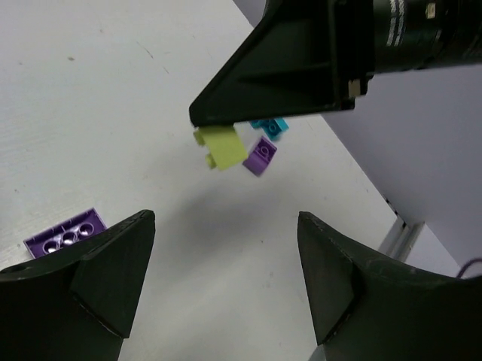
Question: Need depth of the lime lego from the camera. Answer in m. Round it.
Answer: 0.18 m

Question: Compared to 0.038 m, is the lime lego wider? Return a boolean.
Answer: false

